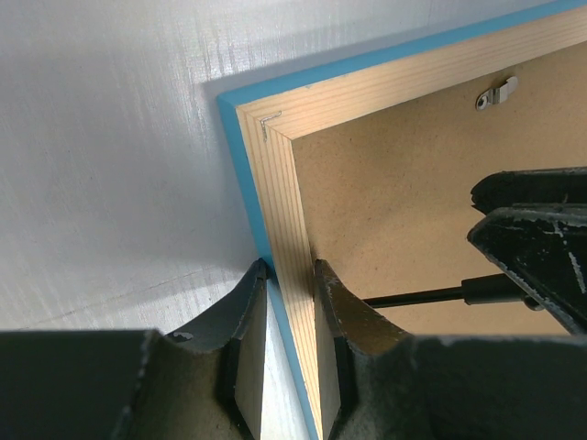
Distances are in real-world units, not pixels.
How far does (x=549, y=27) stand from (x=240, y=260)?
0.468 feet

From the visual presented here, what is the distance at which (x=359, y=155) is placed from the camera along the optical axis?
130 mm

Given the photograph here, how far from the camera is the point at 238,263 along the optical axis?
139mm

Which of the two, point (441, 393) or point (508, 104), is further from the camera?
point (508, 104)

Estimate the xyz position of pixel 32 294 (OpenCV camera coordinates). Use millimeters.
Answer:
(-81, 21, 110)

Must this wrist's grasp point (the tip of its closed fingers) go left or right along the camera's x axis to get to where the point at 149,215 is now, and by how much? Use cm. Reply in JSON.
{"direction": "left", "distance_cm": 4.5}

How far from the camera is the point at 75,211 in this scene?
0.344 feet

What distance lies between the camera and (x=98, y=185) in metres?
0.105

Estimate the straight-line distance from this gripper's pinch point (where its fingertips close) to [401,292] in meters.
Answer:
0.062

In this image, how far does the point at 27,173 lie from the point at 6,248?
0.077 feet

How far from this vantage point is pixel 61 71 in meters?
0.089

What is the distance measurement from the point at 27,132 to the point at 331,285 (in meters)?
0.093

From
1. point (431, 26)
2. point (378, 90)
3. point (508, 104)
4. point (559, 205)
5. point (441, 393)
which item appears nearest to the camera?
point (441, 393)

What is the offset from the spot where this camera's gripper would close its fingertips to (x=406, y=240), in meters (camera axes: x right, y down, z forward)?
(0.052, -0.010, 0.013)

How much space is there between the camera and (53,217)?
10.3 cm

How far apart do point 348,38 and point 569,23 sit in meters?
0.087

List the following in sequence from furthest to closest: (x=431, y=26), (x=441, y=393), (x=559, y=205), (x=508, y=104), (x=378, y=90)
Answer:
(x=508, y=104), (x=431, y=26), (x=378, y=90), (x=559, y=205), (x=441, y=393)

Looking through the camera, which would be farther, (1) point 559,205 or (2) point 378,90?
(2) point 378,90

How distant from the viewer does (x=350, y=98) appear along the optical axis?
0.108 m

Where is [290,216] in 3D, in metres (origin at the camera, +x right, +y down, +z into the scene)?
(-0.002, -0.003, 0.119)

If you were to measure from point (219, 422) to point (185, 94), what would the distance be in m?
0.090

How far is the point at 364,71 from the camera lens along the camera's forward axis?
0.106 m

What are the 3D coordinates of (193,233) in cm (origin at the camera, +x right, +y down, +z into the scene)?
(-3.5, 0.3, 12.5)

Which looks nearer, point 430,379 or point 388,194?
point 430,379

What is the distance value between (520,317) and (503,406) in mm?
264

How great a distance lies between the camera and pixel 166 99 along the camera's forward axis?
10.3 centimetres

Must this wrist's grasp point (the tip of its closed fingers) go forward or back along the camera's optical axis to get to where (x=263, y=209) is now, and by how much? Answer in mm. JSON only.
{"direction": "back", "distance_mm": 37}
